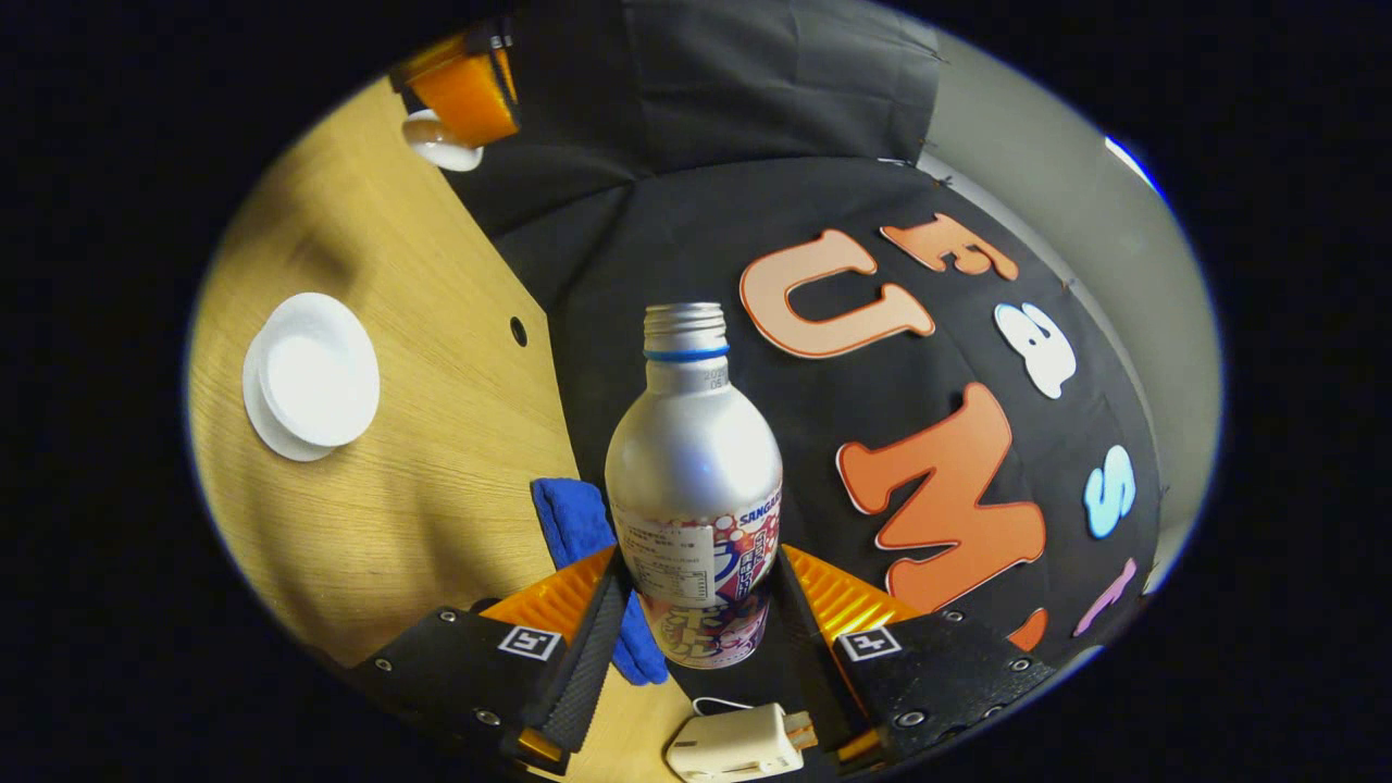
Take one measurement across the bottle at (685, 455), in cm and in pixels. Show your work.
Real size ~ 5.2 cm
Edges: (607, 455), (779, 455)
Apparent size = 779 - 607 = 172 px
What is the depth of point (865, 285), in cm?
47.1
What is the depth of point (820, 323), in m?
0.45
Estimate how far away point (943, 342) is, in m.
0.42
